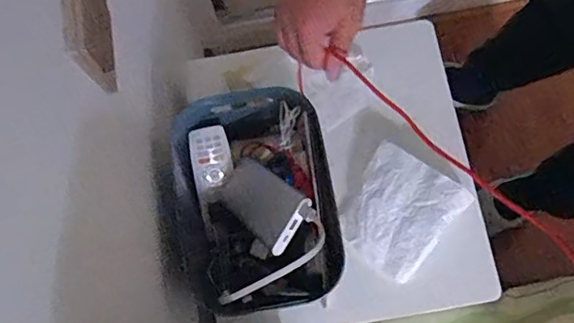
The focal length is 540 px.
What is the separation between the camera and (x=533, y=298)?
0.931 m

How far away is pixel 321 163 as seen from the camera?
2.150 ft

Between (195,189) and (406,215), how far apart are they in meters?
0.284

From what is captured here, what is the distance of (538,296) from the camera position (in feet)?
3.066

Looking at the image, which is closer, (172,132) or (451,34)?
(172,132)

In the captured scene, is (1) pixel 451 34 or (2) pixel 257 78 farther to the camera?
(1) pixel 451 34

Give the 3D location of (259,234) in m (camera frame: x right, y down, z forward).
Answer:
(-0.036, 0.098, 0.729)

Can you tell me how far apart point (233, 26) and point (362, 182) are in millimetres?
738

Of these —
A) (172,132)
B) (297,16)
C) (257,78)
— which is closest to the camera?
(297,16)

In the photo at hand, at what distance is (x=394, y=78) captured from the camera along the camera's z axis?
2.666ft

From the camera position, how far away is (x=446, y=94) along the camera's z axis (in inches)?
32.23

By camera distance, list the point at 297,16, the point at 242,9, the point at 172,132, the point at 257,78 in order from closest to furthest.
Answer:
the point at 297,16 → the point at 172,132 → the point at 257,78 → the point at 242,9

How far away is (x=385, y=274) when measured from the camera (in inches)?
29.06

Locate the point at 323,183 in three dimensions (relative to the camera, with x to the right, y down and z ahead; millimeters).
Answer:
(44, 27, 652)

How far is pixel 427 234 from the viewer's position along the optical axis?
72.2 cm

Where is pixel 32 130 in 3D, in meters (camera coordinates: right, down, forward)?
(-0.447, -0.055, 0.954)

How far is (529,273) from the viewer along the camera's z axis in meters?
1.143

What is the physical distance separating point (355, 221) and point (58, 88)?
27.65 inches

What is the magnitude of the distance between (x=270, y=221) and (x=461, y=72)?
0.665 m

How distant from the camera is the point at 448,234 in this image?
753 mm

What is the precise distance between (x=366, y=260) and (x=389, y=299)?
0.061m

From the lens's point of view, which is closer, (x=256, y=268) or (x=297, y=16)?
(x=297, y=16)

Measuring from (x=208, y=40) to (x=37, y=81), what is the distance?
1.435ft
